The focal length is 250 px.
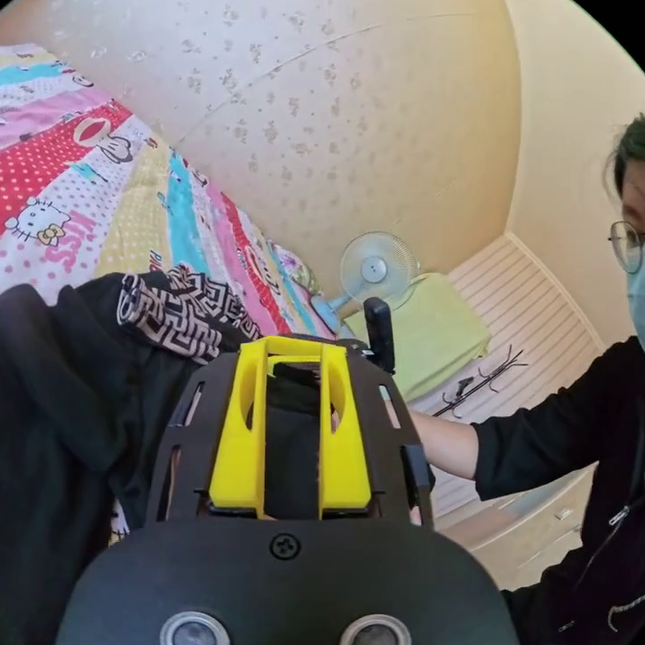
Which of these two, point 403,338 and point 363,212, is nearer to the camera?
point 363,212

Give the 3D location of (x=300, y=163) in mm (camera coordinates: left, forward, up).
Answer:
(94, 1193, 845)

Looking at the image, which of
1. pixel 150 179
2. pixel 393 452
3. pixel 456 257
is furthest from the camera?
pixel 456 257

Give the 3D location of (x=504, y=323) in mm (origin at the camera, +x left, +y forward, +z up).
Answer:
(-2117, 2534, 41)

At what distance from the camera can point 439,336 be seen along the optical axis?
2392 millimetres

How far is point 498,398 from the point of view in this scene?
2.285 metres

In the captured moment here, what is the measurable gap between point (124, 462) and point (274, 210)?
141.4cm

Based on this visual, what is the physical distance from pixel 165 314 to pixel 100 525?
0.216m

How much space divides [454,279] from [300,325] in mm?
2693

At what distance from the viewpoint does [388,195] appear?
1.642 metres

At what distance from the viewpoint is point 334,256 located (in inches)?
72.82

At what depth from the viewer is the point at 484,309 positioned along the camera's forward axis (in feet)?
8.766

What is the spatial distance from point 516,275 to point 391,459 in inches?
143.37

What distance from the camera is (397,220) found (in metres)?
1.882

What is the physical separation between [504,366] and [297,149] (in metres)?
2.750

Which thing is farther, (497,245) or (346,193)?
(497,245)

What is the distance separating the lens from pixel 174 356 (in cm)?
24.9

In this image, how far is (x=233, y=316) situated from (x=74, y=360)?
30.5cm

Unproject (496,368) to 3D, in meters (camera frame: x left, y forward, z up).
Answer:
(-1.911, 2.378, -0.440)

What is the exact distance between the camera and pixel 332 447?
0.072 metres

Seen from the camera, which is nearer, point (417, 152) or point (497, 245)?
point (417, 152)

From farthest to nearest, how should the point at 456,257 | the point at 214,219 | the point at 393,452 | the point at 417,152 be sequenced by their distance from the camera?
the point at 456,257
the point at 417,152
the point at 214,219
the point at 393,452

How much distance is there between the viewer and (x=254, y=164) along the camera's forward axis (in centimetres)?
108.3
